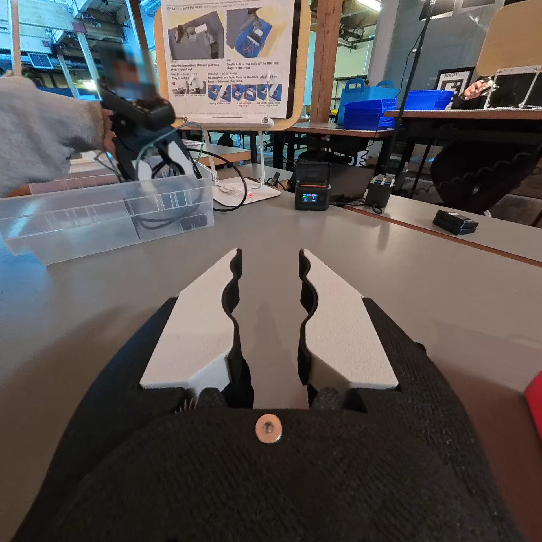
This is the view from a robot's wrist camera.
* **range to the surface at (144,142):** 0.352 metres
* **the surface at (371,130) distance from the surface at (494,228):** 1.542 metres
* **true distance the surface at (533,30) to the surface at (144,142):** 1.647 metres
